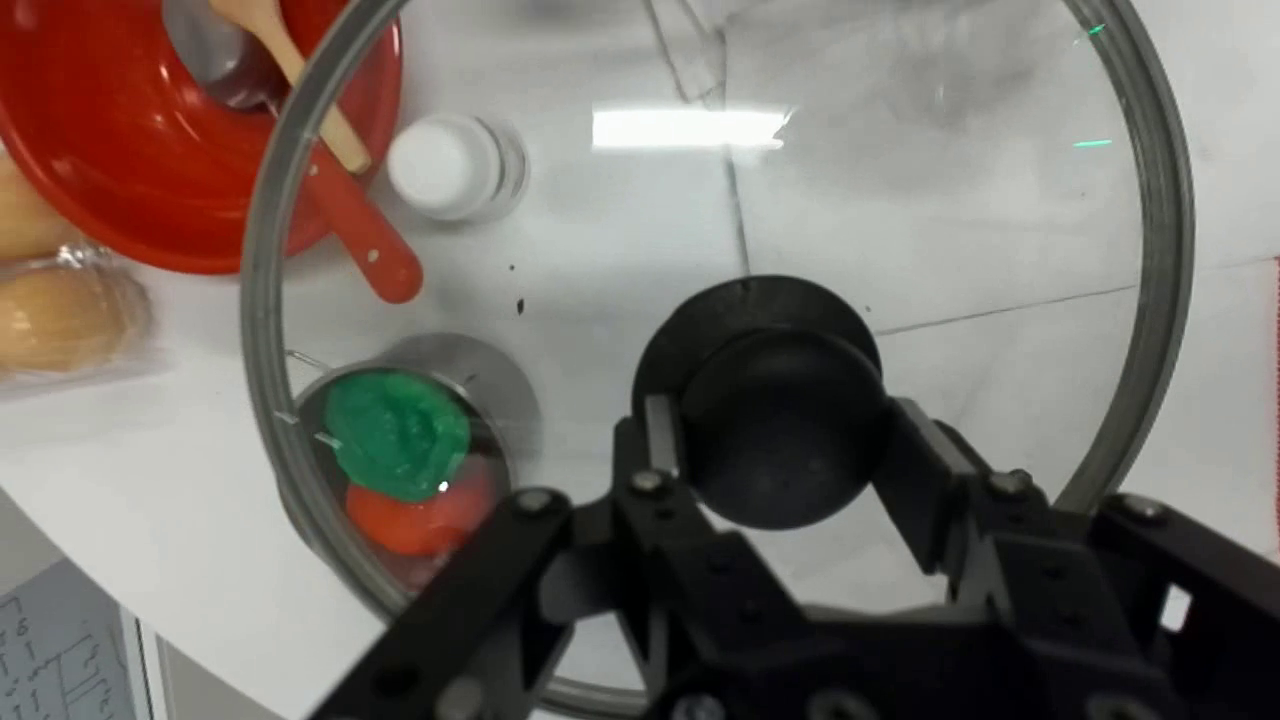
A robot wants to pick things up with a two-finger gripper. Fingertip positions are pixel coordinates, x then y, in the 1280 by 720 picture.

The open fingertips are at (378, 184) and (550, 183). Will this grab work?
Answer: Yes

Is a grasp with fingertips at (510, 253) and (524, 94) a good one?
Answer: No

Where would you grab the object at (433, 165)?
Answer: [[457, 246], [468, 87]]

